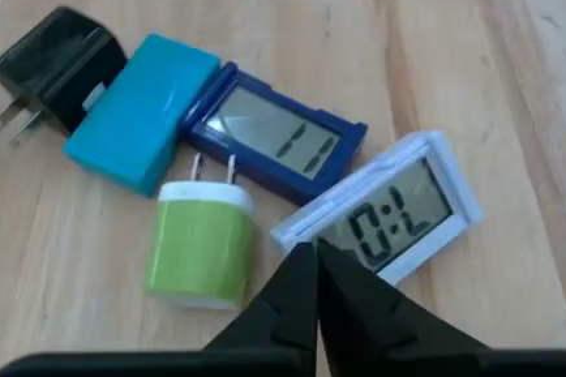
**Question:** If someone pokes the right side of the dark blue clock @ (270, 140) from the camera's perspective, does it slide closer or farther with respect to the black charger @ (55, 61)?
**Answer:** closer

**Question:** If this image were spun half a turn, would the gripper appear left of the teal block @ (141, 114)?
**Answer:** yes

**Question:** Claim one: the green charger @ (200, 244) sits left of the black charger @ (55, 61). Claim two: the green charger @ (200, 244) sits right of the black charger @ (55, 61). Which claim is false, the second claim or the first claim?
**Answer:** the first claim

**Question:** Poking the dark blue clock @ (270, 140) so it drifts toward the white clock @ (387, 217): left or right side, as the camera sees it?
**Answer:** left

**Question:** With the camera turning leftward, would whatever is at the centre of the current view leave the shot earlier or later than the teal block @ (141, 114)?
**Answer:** earlier

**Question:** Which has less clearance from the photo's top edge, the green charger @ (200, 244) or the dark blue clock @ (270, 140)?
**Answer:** the dark blue clock

